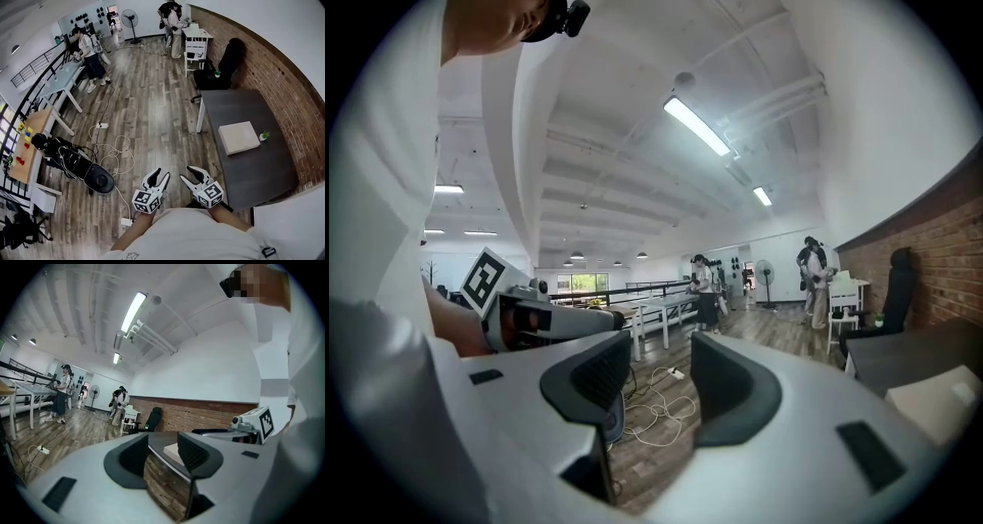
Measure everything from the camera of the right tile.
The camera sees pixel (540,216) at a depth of 402.2 cm.
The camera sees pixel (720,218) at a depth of 512.1 cm.
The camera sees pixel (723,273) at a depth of 494.4 cm.
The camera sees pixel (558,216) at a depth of 424.1 cm.
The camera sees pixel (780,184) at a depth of 306.5 cm.
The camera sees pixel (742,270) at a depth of 475.3 cm.
